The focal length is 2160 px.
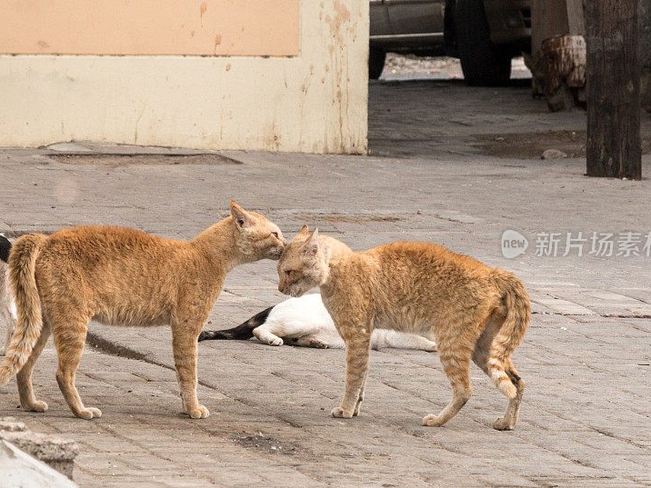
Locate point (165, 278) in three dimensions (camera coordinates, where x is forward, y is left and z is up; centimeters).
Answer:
(1062, 79, -17)

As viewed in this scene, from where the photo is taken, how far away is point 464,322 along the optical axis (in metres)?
10.7

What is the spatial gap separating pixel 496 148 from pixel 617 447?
25.7m

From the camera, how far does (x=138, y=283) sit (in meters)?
10.5

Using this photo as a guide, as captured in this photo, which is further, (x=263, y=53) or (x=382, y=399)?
(x=263, y=53)

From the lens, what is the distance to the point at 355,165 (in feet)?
98.7

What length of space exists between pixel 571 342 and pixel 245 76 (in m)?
16.5

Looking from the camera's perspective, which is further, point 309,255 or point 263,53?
point 263,53

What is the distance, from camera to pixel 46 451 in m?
7.65

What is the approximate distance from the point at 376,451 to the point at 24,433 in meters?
2.43

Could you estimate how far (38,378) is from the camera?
11995mm

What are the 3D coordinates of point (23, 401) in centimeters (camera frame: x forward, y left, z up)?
(1052, 147, -77)

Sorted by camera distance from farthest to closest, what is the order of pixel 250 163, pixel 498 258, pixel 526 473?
pixel 250 163
pixel 498 258
pixel 526 473

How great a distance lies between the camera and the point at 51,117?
29.0m

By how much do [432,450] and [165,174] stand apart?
56.8 ft

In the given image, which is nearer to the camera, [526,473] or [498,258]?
[526,473]

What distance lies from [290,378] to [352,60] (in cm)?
1925

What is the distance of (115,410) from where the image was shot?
10.7 meters

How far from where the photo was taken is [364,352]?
36.0ft

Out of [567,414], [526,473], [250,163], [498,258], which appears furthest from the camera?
[250,163]

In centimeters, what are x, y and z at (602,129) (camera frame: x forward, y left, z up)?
(2916, -374, 155)

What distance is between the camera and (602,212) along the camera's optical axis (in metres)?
24.5

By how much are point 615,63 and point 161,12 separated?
6.23 meters
